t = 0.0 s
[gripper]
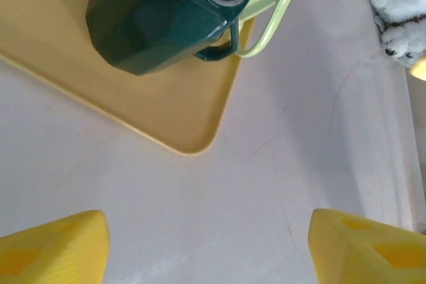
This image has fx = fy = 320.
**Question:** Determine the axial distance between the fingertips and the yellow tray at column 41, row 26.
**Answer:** Estimated 0.16 m.

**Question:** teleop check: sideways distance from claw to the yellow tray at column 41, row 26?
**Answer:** About 0.12 m to the left, I think.

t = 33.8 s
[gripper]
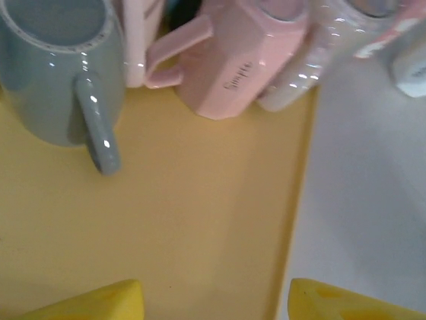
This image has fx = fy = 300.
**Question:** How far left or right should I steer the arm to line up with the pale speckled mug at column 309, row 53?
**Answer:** Just about 0.07 m to the right.

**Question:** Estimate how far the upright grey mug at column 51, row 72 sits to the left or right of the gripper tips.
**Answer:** 0.09 m to the left, approximately.

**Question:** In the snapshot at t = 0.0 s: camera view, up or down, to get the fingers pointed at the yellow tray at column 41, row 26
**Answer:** Up in the wrist-cam view.

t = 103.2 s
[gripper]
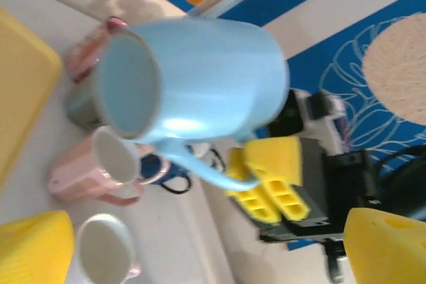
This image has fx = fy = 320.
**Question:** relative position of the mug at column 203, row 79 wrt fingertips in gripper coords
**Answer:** About 0.00 m to the left, 0.01 m up and 0.09 m forward.

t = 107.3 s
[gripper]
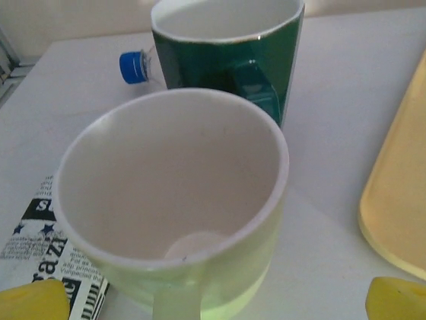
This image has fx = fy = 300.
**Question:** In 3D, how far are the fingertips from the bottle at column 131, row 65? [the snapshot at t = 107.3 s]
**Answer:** My estimate: 0.26 m.

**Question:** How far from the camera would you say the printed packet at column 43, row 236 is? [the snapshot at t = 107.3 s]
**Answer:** I'd say 0.17 m.

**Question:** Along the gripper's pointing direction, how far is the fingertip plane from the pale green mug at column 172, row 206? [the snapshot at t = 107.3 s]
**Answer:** Approximately 0.07 m.

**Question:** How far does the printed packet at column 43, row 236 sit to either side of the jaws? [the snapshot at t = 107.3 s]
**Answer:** I'd say 0.10 m to the left.

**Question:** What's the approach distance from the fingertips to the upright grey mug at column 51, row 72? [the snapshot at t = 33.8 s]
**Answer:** 0.09 m.

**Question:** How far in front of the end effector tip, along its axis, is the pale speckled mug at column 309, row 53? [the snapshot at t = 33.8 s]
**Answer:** 0.17 m forward.

